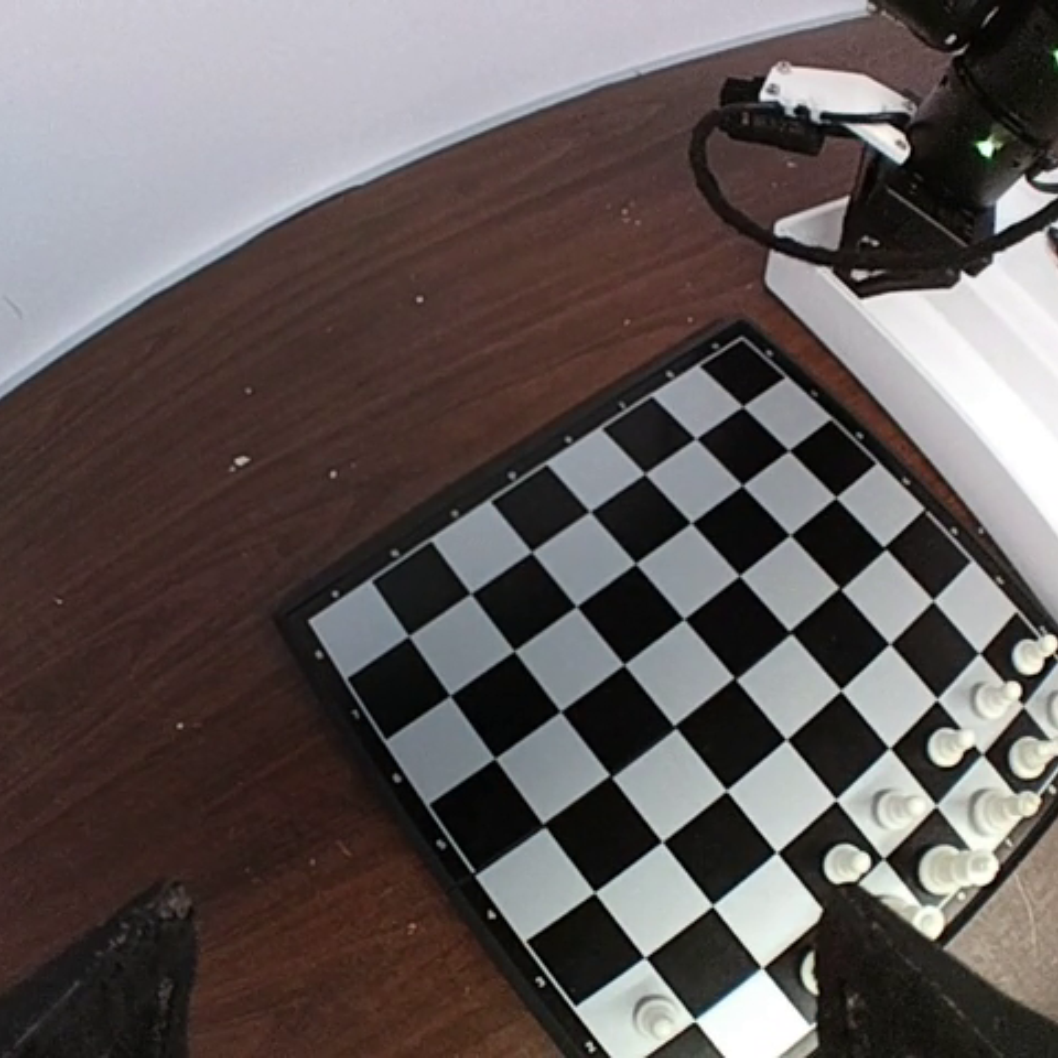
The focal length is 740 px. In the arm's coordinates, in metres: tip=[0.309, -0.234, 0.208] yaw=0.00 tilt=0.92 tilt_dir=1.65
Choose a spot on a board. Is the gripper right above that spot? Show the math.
Board: pixel (635, 673)
Going straight down, the gripper lands at: (555, 922)
Gap right in the image ≈ 0.032 m
Gap up in the image ≈ 0.096 m
Image right, in the arm's axes = (cos(yaw), sin(yaw)) = (cos(0.00), sin(0.00)) = (1.000, 0.000)
Image up, in the arm's axes = (-sin(yaw), cos(yaw)) = (0.000, 1.000)
Move = gap right × image right + gap up × image up = 0.032 × (1.000, 0.000) + 0.096 × (0.000, 1.000) = (0.032, 0.096) m
Goal = tip + move = (0.309, -0.234) + (0.032, 0.096) = (0.341, -0.138) m
Distance to move = √(0.032² + 0.096²) = 0.101 m
Lined up (within 0.02 m)? 0.101 ≥ 0.02, so no
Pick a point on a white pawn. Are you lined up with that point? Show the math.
White pawn: pixel (948, 869)
Going straight down, the gripper lands at: (555, 922)
Gap right in the image ≈ 0.155 m
Gap up in the image ≈ 0.006 m
Image right, in the arm's axes = (cos(yaw), sin(yaw)) = (cos(0.00), sin(0.00)) = (1.000, 0.000)
Image up, in the arm's axes = (-sin(yaw), cos(yaw)) = (0.000, 1.000)
Move = gap right × image right + gap up × image up = 0.155 × (1.000, 0.000) + 0.006 × (0.000, 1.000) = (0.155, 0.006) m
Goal = tip + move = (0.309, -0.234) + (0.155, 0.006) = (0.464, -0.228) m
Distance to move = √(0.155² + 0.006²) = 0.155 m
Lined up (within 0.02 m)? 0.155 ≥ 0.02, so no
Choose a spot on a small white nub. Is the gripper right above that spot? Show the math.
Small white nub: pixel (992, 699)
Going straight down, the gripper lands at: (555, 922)
Gap right in the image ≈ 0.187 m
Gap up in the image ≈ 0.073 m
Image right, in the arm's axes = (cos(yaw), sin(yaw)) = (cos(0.00), sin(0.00)) = (1.000, 0.000)
Image up, in the arm's axes = (-sin(yaw), cos(yaw)) = (0.000, 1.000)
Move = gap right × image right + gap up × image up = 0.187 × (1.000, 0.000) + 0.073 × (0.000, 1.000) = (0.187, 0.073) m
Goal = tip + move = (0.309, -0.234) + (0.187, 0.073) = (0.496, -0.161) m
Distance to move = √(0.187² + 0.073²) = 0.201 m
Lined up (within 0.02 m)? 0.201 ≥ 0.02, so no
